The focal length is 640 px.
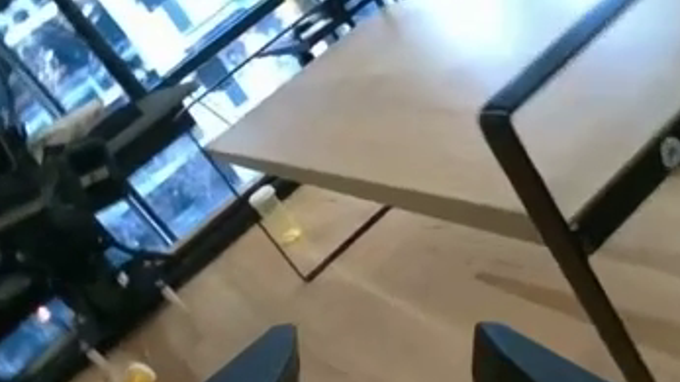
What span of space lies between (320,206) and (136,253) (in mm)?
261

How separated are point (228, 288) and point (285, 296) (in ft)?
0.37

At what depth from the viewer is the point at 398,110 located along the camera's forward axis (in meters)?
0.29

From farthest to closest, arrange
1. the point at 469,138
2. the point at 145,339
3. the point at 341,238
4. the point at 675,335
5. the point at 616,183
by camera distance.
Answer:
the point at 145,339 → the point at 341,238 → the point at 675,335 → the point at 469,138 → the point at 616,183

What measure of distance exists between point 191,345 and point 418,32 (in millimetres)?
362

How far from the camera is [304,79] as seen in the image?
0.47 meters

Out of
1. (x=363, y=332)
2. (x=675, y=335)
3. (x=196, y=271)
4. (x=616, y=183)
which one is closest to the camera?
(x=616, y=183)

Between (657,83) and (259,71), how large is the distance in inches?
134.11

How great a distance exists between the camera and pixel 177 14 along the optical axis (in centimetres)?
335.5

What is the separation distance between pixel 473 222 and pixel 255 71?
338.8cm

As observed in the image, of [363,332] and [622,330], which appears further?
[363,332]

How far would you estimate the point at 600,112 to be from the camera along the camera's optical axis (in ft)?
0.59

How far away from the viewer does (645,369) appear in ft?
0.54

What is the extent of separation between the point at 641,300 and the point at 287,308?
0.969 ft

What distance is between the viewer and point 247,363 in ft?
0.28

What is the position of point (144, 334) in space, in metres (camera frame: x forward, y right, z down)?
(0.680, -0.214, 0.156)

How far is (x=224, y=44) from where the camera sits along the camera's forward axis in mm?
3435

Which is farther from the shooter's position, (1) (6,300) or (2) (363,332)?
(1) (6,300)

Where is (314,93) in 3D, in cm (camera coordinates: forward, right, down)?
(42.2, -1.7, -6.3)

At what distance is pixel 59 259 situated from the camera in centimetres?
68.9

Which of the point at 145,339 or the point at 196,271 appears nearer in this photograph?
the point at 145,339

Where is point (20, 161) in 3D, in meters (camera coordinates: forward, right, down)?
(0.570, -0.287, -0.026)

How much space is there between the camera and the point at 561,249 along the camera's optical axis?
15.3 centimetres
